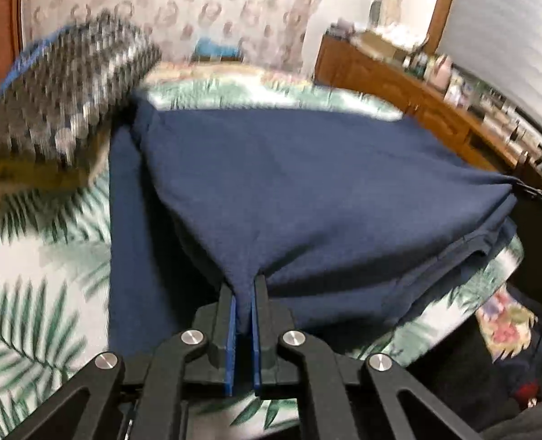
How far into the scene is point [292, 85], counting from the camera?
18.9 inches
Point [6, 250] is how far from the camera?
5.4 inches
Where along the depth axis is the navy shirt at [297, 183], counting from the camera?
9.0 inches
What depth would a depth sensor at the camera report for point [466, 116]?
44.2 inches
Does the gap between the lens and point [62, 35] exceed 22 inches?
No
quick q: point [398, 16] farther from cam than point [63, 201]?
Yes
